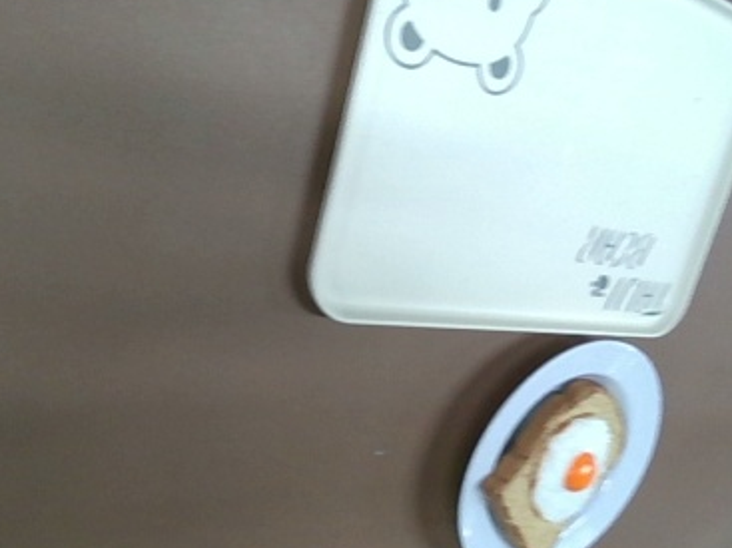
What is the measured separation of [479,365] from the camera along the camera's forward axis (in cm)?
56.7

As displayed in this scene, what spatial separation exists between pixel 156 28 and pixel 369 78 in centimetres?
12.0

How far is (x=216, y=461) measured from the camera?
47.2cm

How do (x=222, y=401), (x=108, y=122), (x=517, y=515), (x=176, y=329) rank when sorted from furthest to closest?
(x=517, y=515)
(x=222, y=401)
(x=176, y=329)
(x=108, y=122)

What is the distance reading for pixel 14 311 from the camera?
38.6cm

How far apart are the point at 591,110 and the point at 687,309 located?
0.801 feet

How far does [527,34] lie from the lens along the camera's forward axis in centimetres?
49.2

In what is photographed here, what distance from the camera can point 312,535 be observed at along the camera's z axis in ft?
1.741

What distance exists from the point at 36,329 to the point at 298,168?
0.524ft

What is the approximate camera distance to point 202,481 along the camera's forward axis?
0.471 m

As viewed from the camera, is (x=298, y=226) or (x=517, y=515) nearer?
(x=298, y=226)

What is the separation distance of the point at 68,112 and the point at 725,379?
2.168 ft

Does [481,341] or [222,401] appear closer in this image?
[222,401]

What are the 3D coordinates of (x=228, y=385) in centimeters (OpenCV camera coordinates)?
(-8.1, 6.6, 46.0)

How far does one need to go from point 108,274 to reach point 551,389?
0.339 m

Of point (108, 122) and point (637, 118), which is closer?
point (108, 122)

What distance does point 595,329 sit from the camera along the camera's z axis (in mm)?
620

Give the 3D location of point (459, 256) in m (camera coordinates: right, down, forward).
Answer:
(0.064, -0.012, 0.520)

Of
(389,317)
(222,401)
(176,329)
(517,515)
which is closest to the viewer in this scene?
(176,329)

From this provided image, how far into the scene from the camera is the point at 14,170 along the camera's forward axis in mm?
368

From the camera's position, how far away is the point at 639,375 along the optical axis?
62.9 cm

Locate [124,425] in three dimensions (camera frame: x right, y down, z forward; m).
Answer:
(-0.133, 0.085, 0.434)

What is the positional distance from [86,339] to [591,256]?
37.0cm
